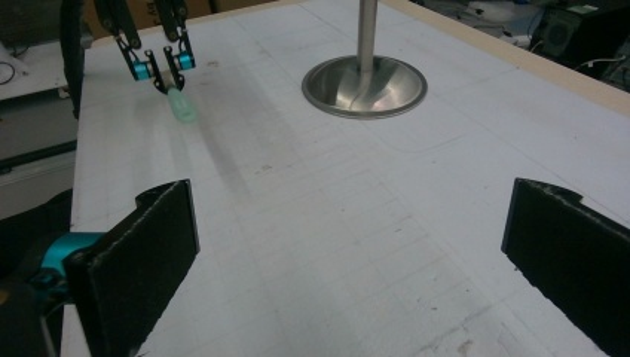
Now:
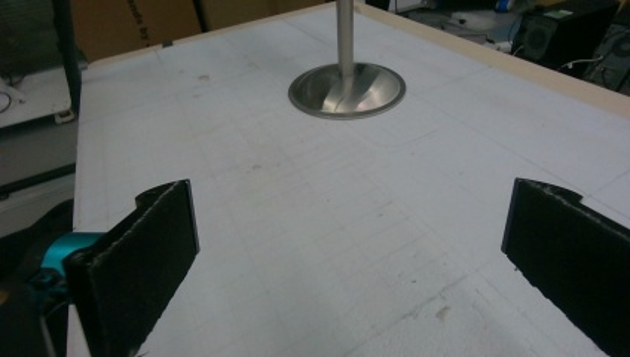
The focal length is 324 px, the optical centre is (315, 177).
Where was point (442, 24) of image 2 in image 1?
[458, 14]
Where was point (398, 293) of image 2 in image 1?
[417, 321]
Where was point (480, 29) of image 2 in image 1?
[497, 20]
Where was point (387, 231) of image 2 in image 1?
[405, 248]
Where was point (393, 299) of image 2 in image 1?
[411, 328]
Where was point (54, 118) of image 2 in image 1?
[57, 92]
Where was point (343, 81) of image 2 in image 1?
[361, 76]
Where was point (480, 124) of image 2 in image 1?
[507, 132]
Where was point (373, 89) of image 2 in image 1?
[392, 87]
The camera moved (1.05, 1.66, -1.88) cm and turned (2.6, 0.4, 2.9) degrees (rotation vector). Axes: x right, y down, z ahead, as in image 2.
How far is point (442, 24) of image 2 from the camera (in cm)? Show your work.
Same point in image 1: (458, 14)
Lens distortion: small
With the camera's turn undone = (458, 14) rotated by (-2.6, -0.4, -2.9) degrees = (444, 26)
Shift in x = 444 - 442 = 2 px, too small to triangulate
Estimated depth: about 231.3 cm
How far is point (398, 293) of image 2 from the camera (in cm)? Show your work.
Same point in image 1: (417, 321)
Lens distortion: small
With the camera's turn undone = (417, 321) rotated by (-2.6, -0.4, -2.9) degrees = (424, 333)
Shift in y = 333 - 293 = 40 px
Pixels from centre = 333 - 177 = 156 px
Depth = (focal length * move down - pixels from centre * move ahead) / shift = (324 * 1.66 - 156 * (-1.88)) / 40 = (537.84 - (-293.28)) / 40 = 831.12 / 40 = 20.8 cm
